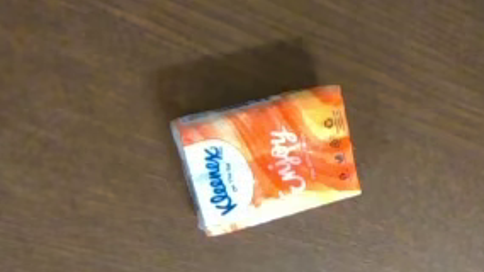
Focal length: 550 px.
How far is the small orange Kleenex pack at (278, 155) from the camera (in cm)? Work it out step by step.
Actual size ≈ 7.4 cm
Edge pixels: (187, 179), (349, 138)
Apparent size = √((349 − 187)² + (179 − 138)²) = 167 px
Distance from the camera = focal length × actual size / apparent size = 550 × 7.4 / 167 = 24.4 cm
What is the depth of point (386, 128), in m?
0.285
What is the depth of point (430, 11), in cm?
28.2
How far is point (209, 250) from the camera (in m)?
0.271
